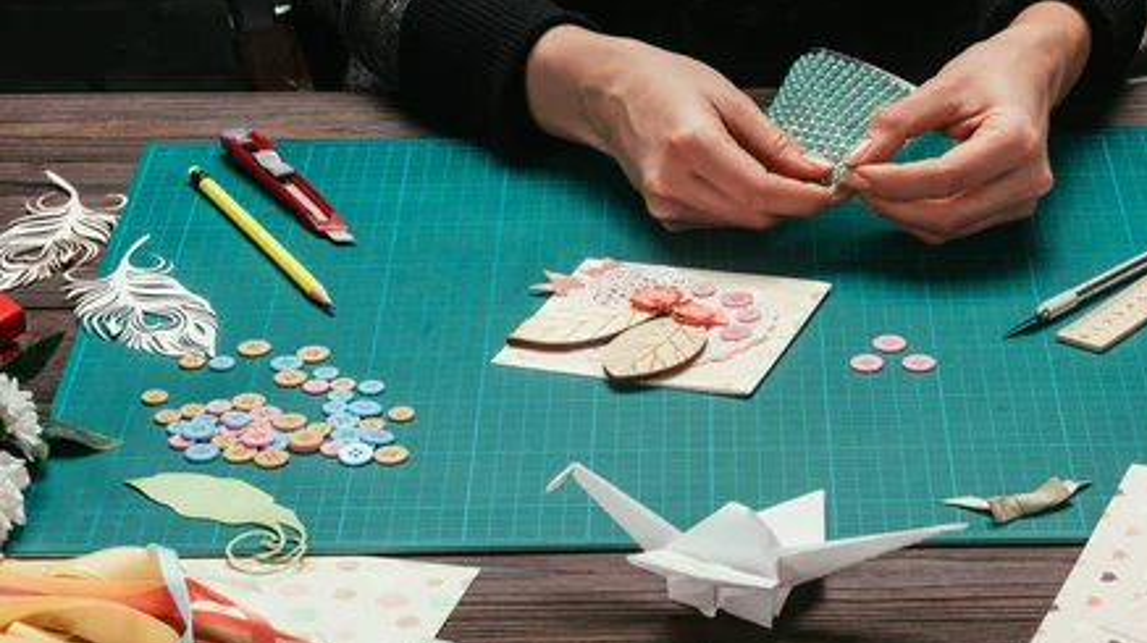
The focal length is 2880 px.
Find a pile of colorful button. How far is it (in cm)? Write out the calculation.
Pixel: (279, 426)
Edges: (143, 402), (413, 418)
Span in the image = √((413 − 143)² + (418 − 402)²) = 270 px
True span ≈ 11.6 cm
Distance = focal length × true span ÷ span in the image = 2880 × 11.6 ÷ 270 = 123.7 cm
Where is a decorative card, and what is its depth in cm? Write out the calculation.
Pixel: (681, 295)
Edges: (515, 331), (807, 321)
Span in the image = √((807 − 515)² + (331 − 321)²) = 292 px
True span ≈ 13.4 cm
Distance = focal length × true span ÷ span in the image = 2880 × 13.4 ÷ 292 = 132.2 cm
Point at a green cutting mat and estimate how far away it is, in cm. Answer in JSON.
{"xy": [694, 442], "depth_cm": 122.3}
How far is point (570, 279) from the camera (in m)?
1.354
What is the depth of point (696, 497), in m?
1.185
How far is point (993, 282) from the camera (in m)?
1.364
